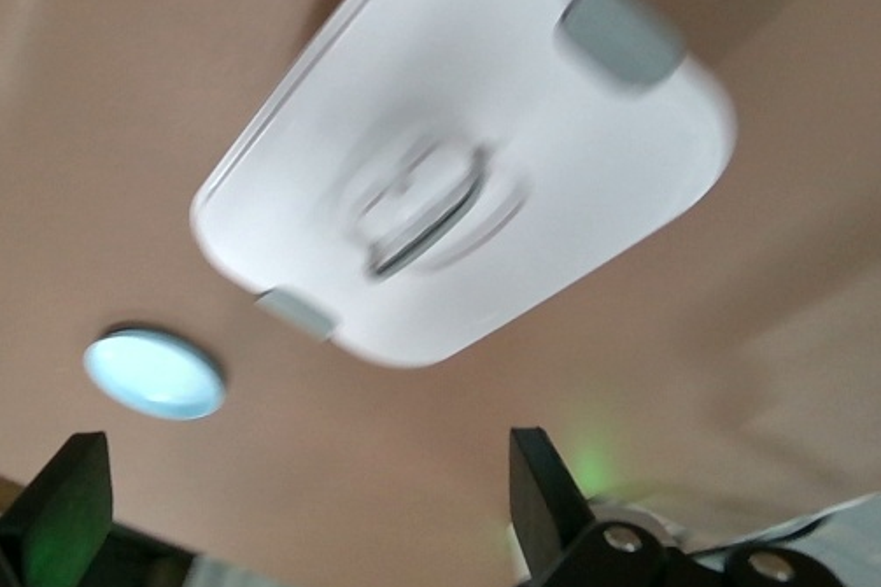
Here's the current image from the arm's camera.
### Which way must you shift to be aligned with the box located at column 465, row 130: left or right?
right

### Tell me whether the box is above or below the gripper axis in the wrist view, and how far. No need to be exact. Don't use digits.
up seven centimetres

